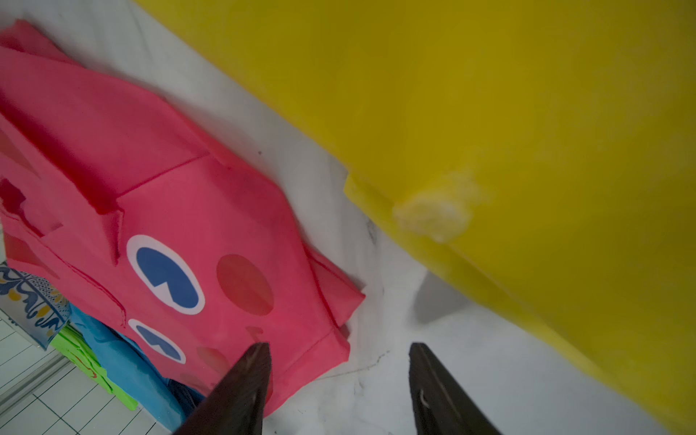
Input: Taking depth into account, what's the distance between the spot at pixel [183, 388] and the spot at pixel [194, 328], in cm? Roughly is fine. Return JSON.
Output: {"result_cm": 16}
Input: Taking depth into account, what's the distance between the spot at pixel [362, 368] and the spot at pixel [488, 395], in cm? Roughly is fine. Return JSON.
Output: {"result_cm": 6}
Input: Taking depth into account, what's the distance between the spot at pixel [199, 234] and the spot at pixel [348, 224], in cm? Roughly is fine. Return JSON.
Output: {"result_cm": 7}
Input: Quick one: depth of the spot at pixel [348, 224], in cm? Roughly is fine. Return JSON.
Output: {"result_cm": 9}
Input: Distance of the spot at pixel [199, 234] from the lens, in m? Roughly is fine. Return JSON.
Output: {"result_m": 0.12}
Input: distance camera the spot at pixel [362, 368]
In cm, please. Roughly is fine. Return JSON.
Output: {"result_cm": 13}
